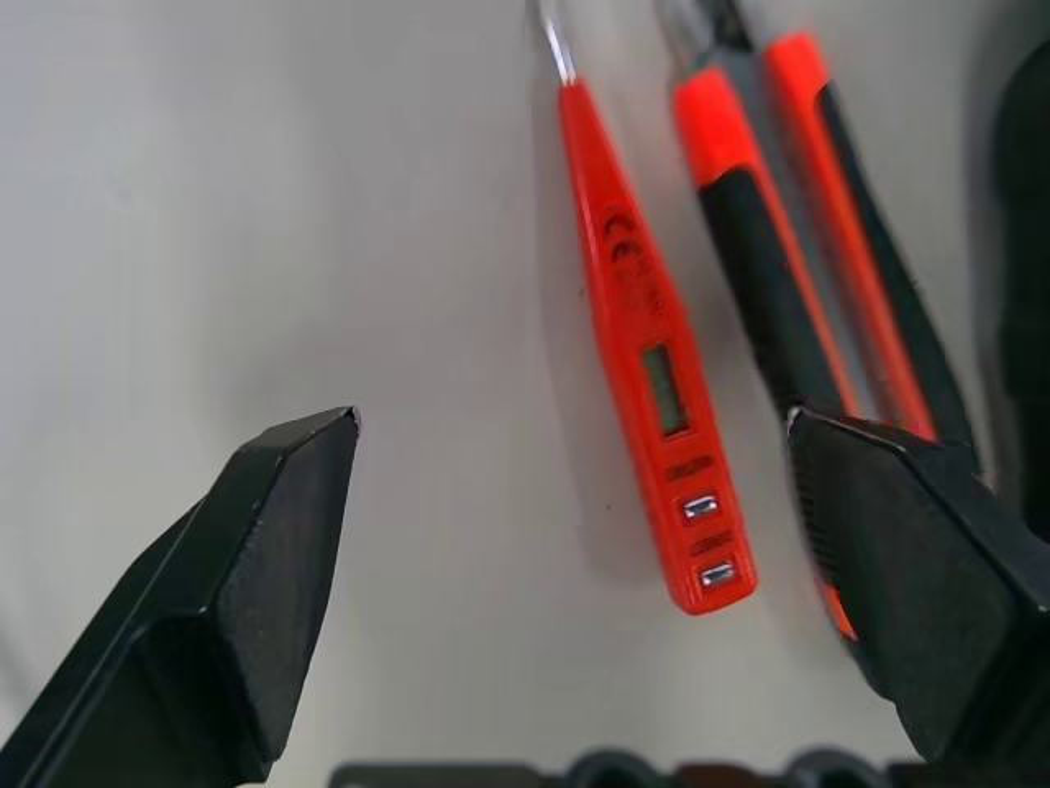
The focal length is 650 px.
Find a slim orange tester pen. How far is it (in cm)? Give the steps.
Position in the image: (652, 353)
Endpoints: (592, 315), (674, 292)
Span in the image = √((674 − 592)² + (315 − 292)²) = 85 px
Actual span ≈ 1.6 cm
Distance from the camera = focal length × actual span ÷ span in the image = 650 × 1.6 ÷ 85 = 12.2 cm
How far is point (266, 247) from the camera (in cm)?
11.6
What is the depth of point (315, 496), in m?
0.08
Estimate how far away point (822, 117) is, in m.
0.12
